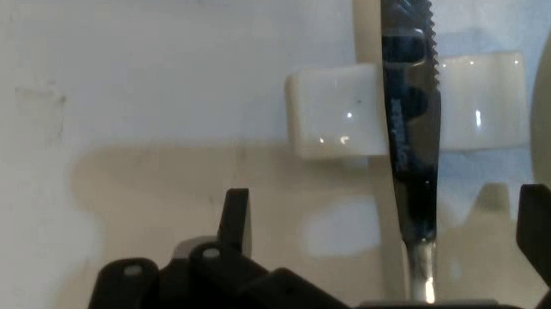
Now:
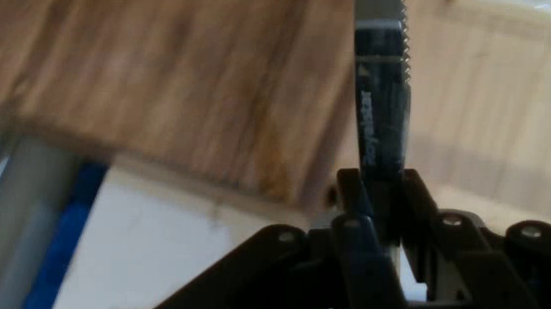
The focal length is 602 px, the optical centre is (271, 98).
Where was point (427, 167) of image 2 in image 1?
out of view
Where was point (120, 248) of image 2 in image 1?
out of view
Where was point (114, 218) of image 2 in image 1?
out of view
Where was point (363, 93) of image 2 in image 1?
moved
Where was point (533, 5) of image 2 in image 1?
out of view
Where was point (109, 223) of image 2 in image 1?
out of view
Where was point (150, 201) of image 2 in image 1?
out of view
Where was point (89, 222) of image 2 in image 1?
out of view
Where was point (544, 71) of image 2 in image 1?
out of view
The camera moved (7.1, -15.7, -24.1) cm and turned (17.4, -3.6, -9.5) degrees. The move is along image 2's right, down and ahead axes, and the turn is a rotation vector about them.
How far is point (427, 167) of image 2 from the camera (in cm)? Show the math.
In image 1: out of view, so can't triangulate
Depth by eye ≈ 47.1 cm
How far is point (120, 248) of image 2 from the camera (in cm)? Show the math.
In image 1: out of view, so can't triangulate
Depth by eye ≈ 49.4 cm
